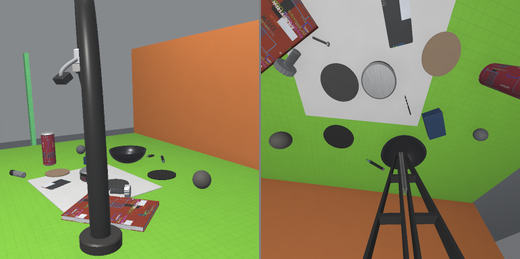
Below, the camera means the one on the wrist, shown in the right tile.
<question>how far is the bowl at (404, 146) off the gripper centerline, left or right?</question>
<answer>Approximately 4.2 centimetres right.</answer>
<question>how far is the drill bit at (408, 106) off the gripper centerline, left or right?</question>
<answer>Approximately 4.4 centimetres right.</answer>
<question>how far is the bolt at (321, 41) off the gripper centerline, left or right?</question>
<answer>Approximately 15.8 centimetres left.</answer>
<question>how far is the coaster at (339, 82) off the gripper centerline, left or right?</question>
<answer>Approximately 14.2 centimetres left.</answer>
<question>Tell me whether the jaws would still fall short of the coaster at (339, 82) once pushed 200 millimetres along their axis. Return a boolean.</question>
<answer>true</answer>
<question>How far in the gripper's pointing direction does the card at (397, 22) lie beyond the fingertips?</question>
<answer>About 24.4 centimetres.</answer>
